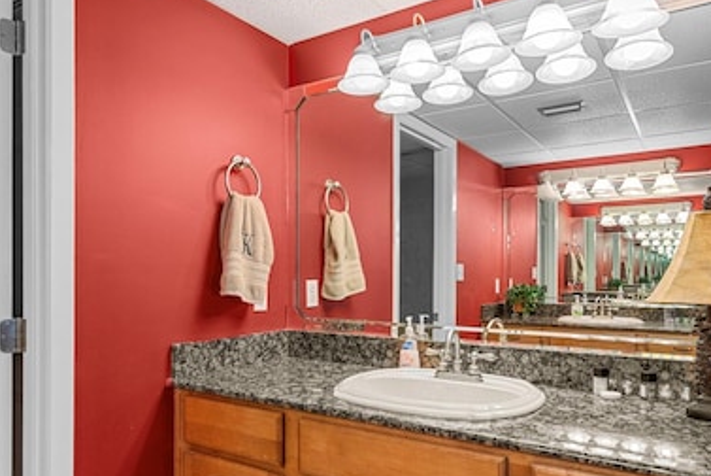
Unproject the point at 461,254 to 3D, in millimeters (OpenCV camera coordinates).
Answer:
(381, 64, 1900)

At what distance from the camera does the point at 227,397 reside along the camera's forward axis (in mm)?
1556

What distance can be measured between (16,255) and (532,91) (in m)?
1.62

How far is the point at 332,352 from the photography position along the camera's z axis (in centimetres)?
204

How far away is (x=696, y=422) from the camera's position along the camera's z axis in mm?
1169

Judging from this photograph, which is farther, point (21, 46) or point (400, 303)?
point (400, 303)

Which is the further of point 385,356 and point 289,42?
point 289,42

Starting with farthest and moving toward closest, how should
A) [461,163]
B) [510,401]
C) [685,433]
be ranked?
[461,163]
[510,401]
[685,433]

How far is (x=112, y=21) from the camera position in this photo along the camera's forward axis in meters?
1.66

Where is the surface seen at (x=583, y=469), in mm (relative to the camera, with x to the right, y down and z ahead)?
(444, 450, 988)

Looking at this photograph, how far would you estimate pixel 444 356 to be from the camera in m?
1.69

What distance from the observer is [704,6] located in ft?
4.82

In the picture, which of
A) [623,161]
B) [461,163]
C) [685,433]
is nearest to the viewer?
[685,433]

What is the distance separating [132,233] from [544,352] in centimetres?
131

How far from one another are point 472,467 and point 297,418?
19.9 inches

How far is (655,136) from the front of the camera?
160 cm

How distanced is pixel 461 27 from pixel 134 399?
160cm

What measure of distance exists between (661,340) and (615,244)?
1.05 feet

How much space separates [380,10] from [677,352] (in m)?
1.49

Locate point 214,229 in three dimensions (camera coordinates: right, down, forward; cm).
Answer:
(-50, -2, 191)

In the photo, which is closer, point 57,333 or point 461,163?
point 57,333

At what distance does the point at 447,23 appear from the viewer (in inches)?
73.6

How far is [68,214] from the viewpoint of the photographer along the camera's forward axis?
149 centimetres
